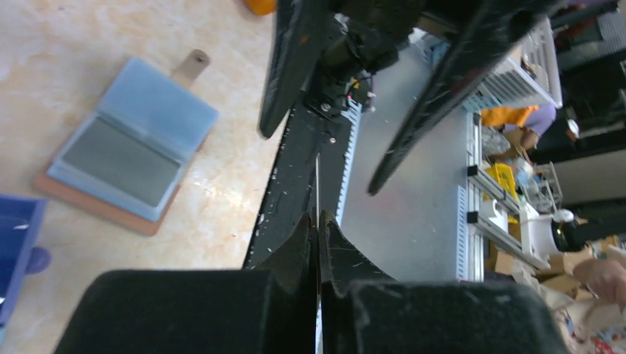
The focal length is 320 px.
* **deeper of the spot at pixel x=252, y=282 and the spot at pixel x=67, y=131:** spot at pixel x=67, y=131
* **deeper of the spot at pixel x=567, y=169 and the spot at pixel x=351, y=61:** spot at pixel x=567, y=169
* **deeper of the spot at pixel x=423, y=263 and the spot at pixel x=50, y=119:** spot at pixel x=423, y=263
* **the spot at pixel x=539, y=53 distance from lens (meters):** 0.837
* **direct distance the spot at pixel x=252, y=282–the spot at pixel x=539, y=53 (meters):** 1.055
